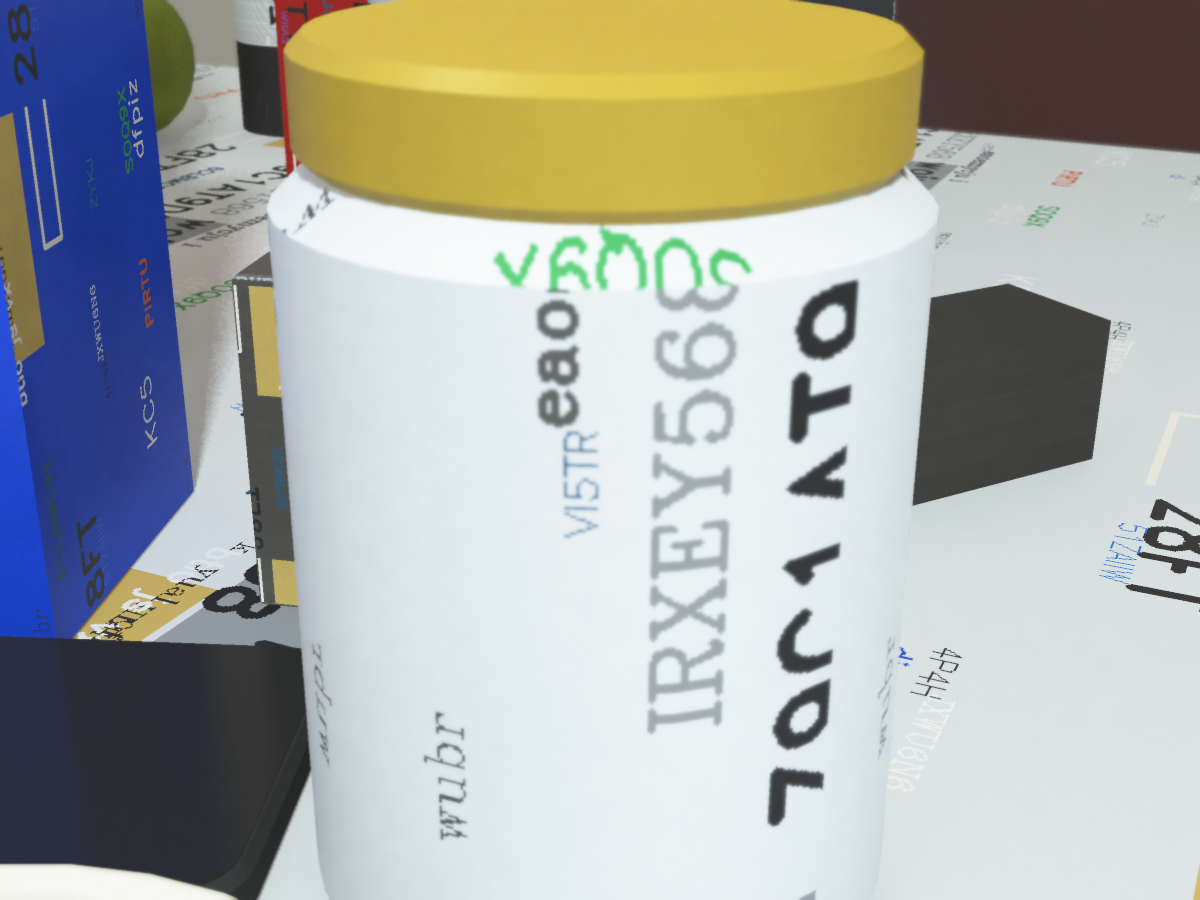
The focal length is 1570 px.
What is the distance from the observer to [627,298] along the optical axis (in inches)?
6.09

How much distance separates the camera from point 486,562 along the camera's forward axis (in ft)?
0.55

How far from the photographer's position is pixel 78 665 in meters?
0.26

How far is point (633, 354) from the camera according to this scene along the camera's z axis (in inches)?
6.18

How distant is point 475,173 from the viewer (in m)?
0.15

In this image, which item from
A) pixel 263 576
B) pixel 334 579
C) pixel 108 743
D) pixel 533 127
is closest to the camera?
pixel 533 127

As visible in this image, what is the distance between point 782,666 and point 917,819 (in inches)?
2.93

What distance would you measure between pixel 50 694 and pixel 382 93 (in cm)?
14.0

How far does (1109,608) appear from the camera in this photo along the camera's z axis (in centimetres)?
30.1

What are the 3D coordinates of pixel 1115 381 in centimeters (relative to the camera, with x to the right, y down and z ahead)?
(13.7, -1.8, 41.7)

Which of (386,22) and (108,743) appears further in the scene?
(108,743)

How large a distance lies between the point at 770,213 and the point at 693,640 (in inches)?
1.84

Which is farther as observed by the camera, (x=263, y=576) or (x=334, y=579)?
(x=263, y=576)

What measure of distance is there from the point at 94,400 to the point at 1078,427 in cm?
21.6

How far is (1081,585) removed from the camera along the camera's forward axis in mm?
309

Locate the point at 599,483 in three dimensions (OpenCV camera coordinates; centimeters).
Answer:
(0.0, 0.3, 16.2)

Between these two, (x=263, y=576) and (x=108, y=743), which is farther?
(x=263, y=576)

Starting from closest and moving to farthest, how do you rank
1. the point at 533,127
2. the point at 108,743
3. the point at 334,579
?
1. the point at 533,127
2. the point at 334,579
3. the point at 108,743

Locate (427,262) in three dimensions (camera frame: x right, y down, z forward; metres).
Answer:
(-0.017, -0.019, 0.159)

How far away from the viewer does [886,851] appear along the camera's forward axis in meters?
0.23

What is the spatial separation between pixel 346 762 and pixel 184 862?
0.125ft

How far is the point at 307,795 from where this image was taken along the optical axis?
24.4 cm
